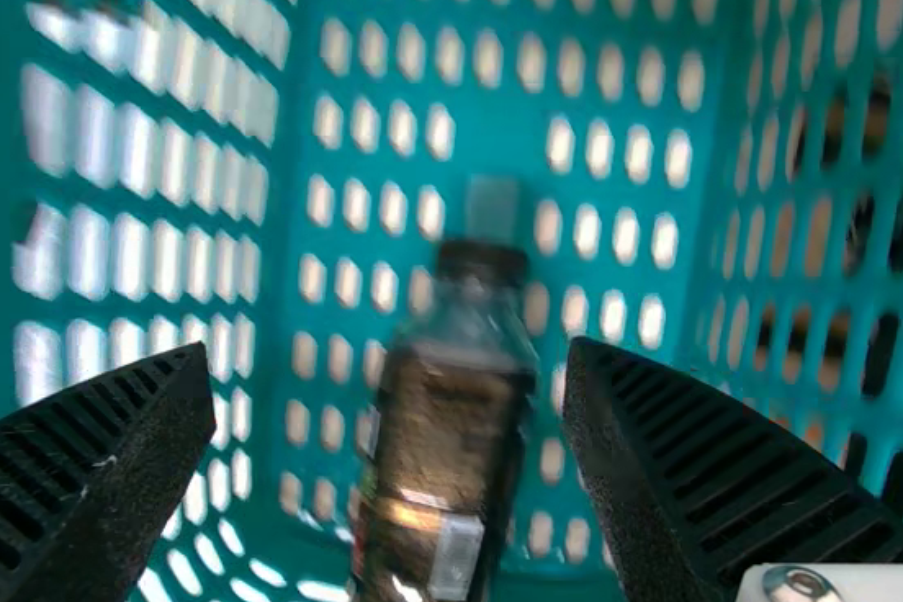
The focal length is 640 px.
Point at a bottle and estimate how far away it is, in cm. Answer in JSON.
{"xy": [445, 445], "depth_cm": 23.8}
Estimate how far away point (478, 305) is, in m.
0.251
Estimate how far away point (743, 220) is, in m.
0.254
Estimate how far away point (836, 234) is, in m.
0.194
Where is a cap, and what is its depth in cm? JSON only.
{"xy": [499, 265], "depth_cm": 24.8}
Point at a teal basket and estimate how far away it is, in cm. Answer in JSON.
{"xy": [229, 166], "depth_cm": 25.4}
